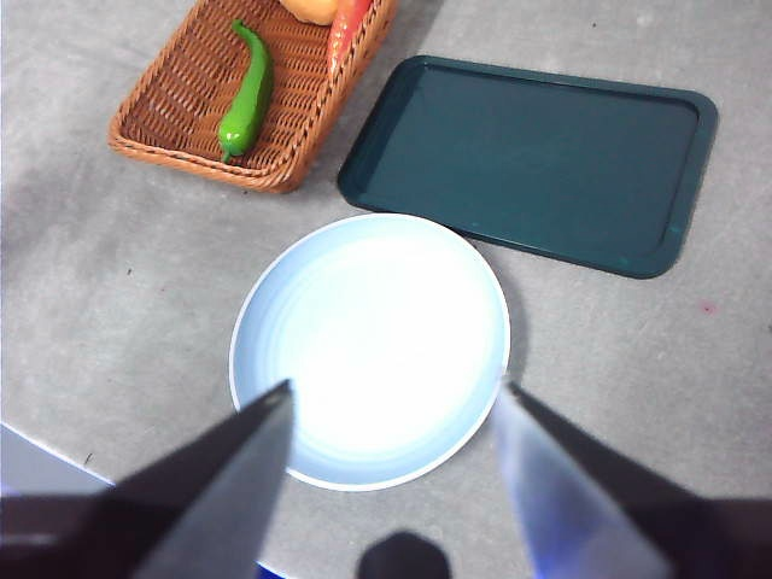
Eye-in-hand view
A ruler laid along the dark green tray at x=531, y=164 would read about 26.5 cm.
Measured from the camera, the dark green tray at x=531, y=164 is 41.9 cm away.
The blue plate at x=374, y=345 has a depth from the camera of 39.0 cm.
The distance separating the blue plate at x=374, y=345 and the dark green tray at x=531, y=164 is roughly 18.4 cm.
